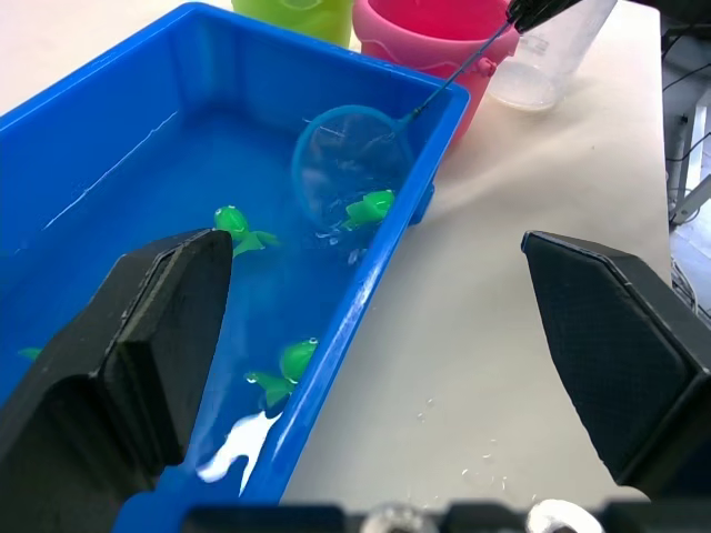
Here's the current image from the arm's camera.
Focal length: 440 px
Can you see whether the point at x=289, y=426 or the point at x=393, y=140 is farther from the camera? The point at x=393, y=140
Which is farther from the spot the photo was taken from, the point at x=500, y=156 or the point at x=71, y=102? The point at x=500, y=156
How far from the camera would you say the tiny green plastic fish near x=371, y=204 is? About 24.5 cm
